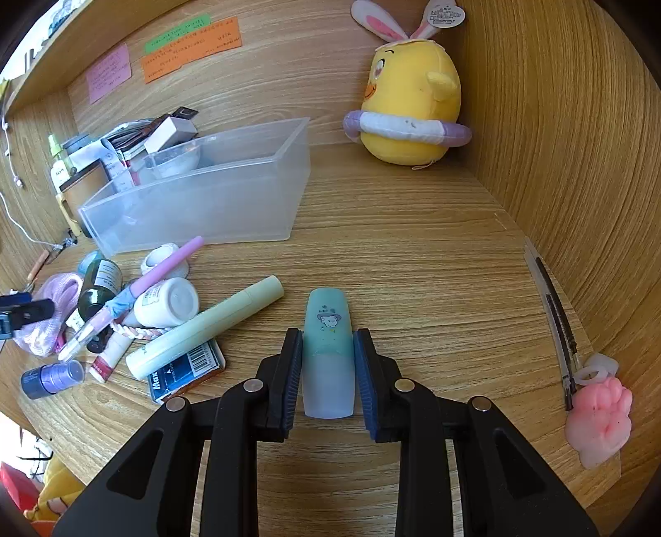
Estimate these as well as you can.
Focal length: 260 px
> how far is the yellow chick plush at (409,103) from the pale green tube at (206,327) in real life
~27.2 cm
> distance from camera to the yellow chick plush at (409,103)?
~22.0 cm
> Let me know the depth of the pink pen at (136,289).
~13.8 cm
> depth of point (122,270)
~21.1 cm
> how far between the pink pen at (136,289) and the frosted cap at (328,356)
~13.8 cm
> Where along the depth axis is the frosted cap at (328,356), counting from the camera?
~10.5 cm
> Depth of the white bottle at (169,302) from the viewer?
~12.3 cm
